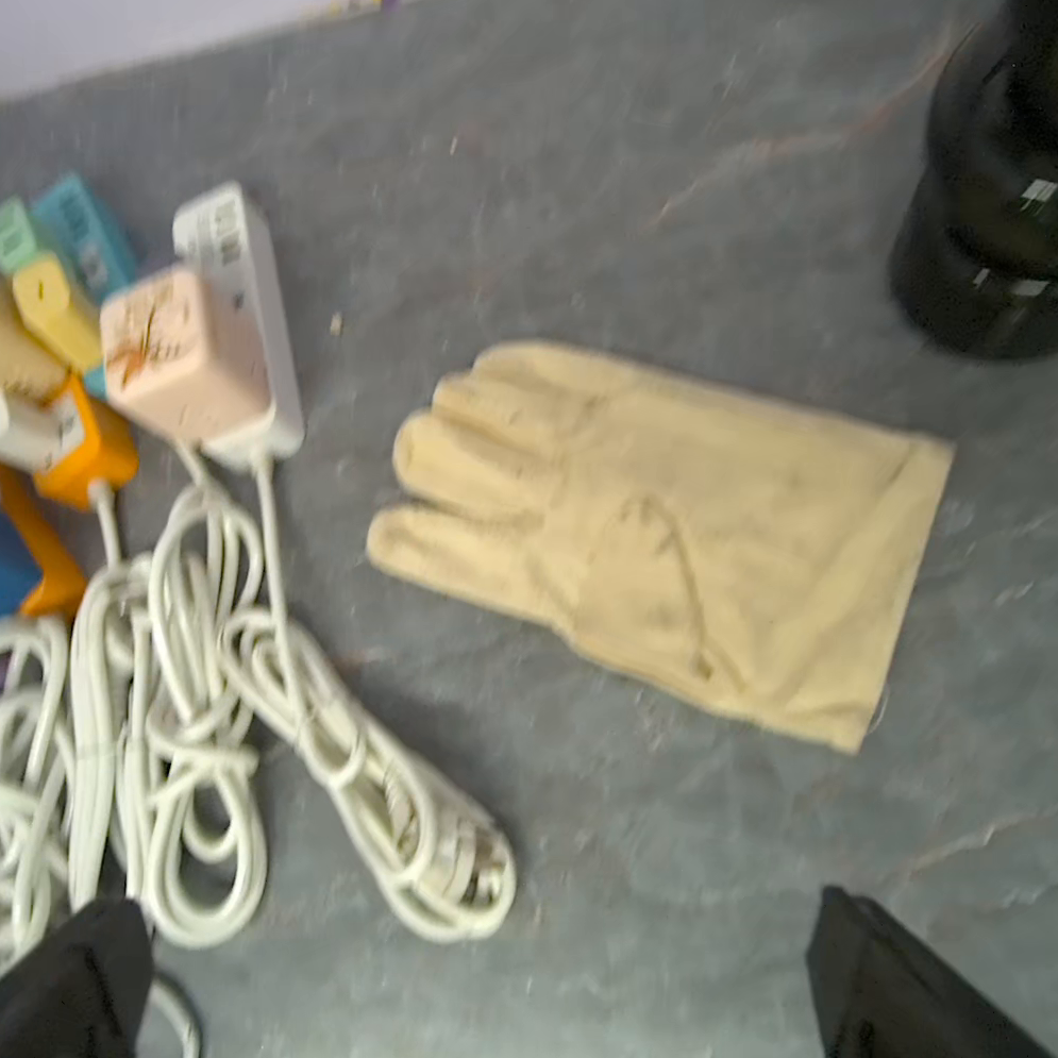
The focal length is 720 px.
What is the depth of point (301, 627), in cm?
37.8
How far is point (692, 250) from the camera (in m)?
0.369
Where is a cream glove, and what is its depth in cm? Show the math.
Location: (704, 526)
Endpoints: (394, 449), (906, 600)
Size in pixels = sqrt((906 - 394)^2 + (600 - 449)^2) = 534 px
Physical size: about 24.5 cm
Depth = focal length * physical size / size in pixels = 720 * 24.5 / 534 = 33.0 cm
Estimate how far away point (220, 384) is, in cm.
34.6
